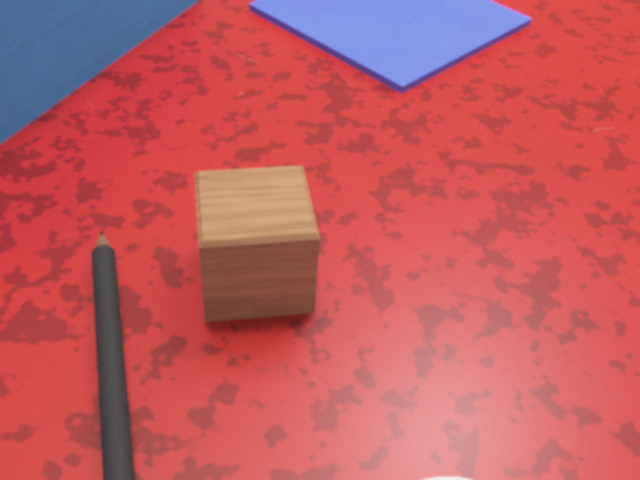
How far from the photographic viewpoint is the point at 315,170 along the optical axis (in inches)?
11.65

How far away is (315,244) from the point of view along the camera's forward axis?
21.7 cm

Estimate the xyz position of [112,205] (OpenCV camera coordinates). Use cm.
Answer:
(-7.8, -1.3, 27.4)

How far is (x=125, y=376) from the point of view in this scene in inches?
8.34

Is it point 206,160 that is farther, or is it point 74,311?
point 206,160

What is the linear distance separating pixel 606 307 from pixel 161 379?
0.490 ft

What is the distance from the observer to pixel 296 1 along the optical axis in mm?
398

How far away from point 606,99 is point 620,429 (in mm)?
188

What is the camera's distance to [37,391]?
0.697 feet

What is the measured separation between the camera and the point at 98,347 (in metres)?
0.217

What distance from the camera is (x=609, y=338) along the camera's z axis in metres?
0.239

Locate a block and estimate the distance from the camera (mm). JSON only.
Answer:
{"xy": [256, 242], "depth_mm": 213}

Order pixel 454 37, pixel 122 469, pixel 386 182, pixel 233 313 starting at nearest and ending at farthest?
1. pixel 122 469
2. pixel 233 313
3. pixel 386 182
4. pixel 454 37

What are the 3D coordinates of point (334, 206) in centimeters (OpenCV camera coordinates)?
(0.6, -1.3, 28.0)

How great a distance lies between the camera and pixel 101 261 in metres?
0.241

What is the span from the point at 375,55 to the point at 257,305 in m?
0.176

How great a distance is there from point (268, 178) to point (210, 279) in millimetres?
38

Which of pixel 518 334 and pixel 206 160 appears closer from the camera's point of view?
pixel 518 334
